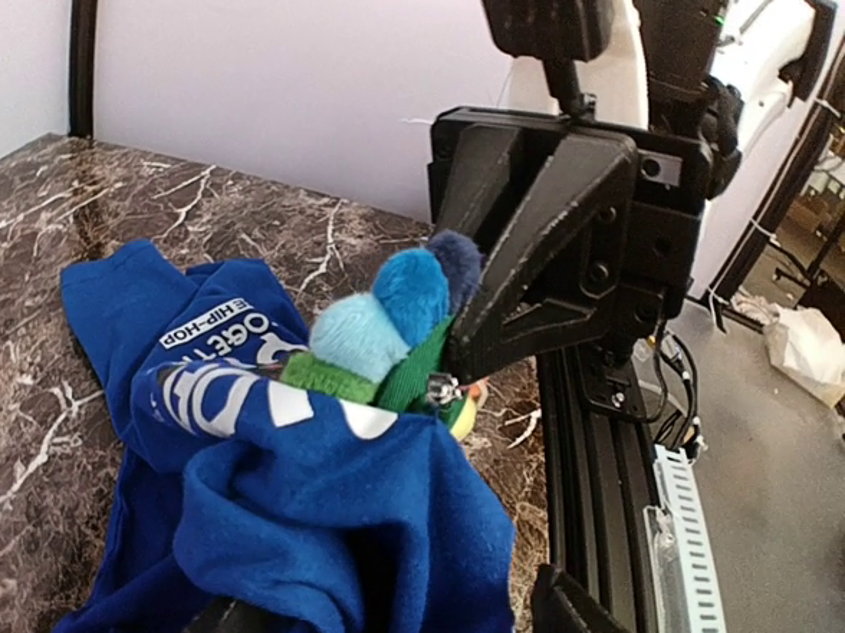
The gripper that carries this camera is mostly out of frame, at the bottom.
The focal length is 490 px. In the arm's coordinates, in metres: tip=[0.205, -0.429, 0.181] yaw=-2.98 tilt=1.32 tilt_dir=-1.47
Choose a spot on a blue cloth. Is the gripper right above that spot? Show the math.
Blue cloth: at (354, 524)
Spot straight below the gripper: (390, 603)
Gap right in the image ~ -0.010 m
Gap up in the image ~ 0.009 m
Image right, in the arm's axes = (cos(yaw), sin(yaw)) = (cos(-2.98), sin(-2.98)) = (-0.987, -0.161)
Image up, in the arm's axes = (-sin(yaw), cos(yaw)) = (0.161, -0.987)
Move = gap right * image right + gap up * image up = -0.010 * (-0.987, -0.161) + 0.009 * (0.161, -0.987) = (0.011, -0.007) m
Target = tip + move = (0.205, -0.429) + (0.011, -0.007) = (0.216, -0.436) m
Distance to move = sqrt(0.011**2 + (-0.007)**2) = 0.013 m
Lined up (within 0.02 m)? 0.013 < 0.02, so yes
